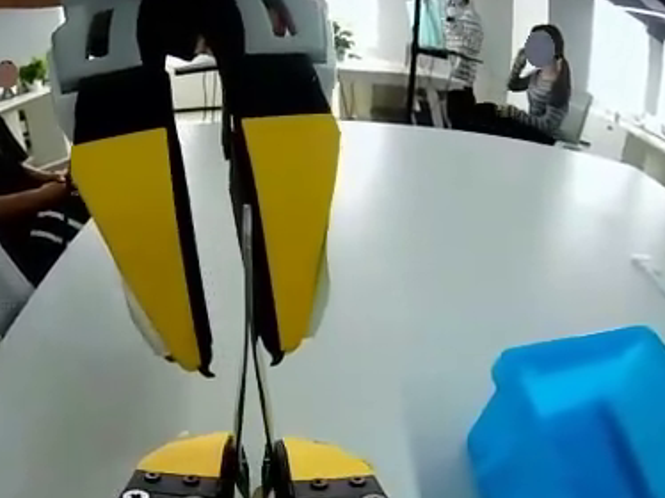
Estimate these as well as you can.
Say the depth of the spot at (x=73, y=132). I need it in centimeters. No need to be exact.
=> About 6 centimeters.
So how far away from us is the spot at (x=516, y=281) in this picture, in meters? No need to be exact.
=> Looks like 0.27 meters.
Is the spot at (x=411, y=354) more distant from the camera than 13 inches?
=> nope
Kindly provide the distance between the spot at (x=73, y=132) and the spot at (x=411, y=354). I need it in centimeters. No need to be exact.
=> Best guess: 19 centimeters.
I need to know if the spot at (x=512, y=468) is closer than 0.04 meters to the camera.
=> nope
